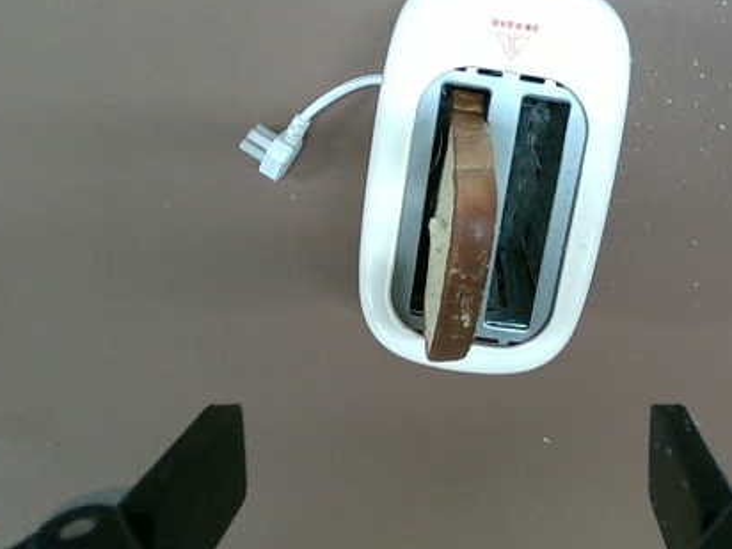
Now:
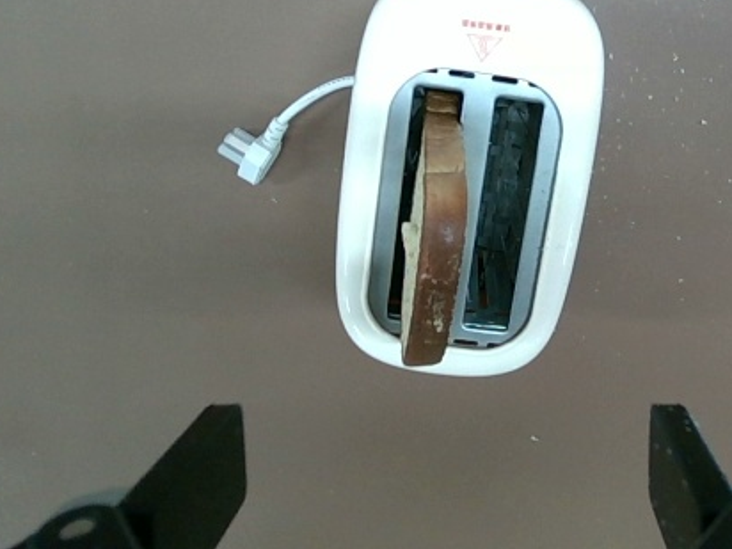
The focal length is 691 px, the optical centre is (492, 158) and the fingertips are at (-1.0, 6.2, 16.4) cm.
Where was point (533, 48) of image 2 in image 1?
[562, 49]
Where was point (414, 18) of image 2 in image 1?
[445, 16]
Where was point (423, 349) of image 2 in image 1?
[450, 344]
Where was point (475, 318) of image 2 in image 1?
[495, 317]
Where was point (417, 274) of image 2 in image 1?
[446, 269]
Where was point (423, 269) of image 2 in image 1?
[453, 264]
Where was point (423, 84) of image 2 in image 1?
[451, 82]
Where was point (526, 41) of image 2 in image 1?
[555, 41]
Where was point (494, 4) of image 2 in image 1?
[524, 4]
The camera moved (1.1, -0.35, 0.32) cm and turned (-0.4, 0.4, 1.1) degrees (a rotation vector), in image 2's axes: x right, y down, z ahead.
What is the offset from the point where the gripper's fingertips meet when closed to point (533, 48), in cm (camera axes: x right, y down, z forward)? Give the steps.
Match in image 1: (562, 49)
Lens distortion: small
Without the rotation = (562, 49) rotated by (0.4, -0.4, -1.1) degrees = (555, 43)
Disparity in x = 555 - 533 = 22 px
Pixels from centre = 555 - 492 = 63 px
Depth = (focal length * move right - pixels from centre * move ahead) / disparity = (691 * 1.1 - 63 * 0.32) / 22 = (760.1 - 20.16) / 22 = 739.94 / 22 = 33.6 cm
Right of the camera = (x - centre x) * depth / focal length = (533 - 492) * 33.6 / 691 = 2.0 cm
Down from the camera = (y - centre y) * depth / focal length = (48 - 158) * 33.6 / 691 = -5.3 cm
Offset = (right, down, depth) - fingertips = (2.0, -5.3, 33.6) - (-1.0, 6.2, 16.4) = (3.0, -11.5, 17.2) cm
If I closed now, would that point be between the fingertips? no
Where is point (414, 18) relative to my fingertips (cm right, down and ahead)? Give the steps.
Match in image 1: (445, 16)
Lens distortion: small
Without the rotation = (445, 16) rotated by (0.4, -0.4, -1.1) degrees = (437, 12)
Disparity in x = 437 - 414 = 23 px
Pixels from centre = 437 - 492 = -55 px
Depth = (focal length * move right - pixels from centre * move ahead) / disparity = (691 * 1.1 - (-55) * 0.32) / 23 = (760.1 - (-17.6)) / 23 = 777.7 / 23 = 33.8 cm
Right of the camera = (x - centre x) * depth / focal length = (414 - 492) * 33.8 / 691 = -3.8 cm
Down from the camera = (y - centre y) * depth / focal length = (18 - 158) * 33.8 / 691 = -6.8 cm
Offset = (right, down, depth) - fingertips = (-3.8, -6.8, 33.8) - (-1.0, 6.2, 16.4) = (-2.8, -13.0, 17.4) cm
If I closed now, would that point be between the fingertips? no
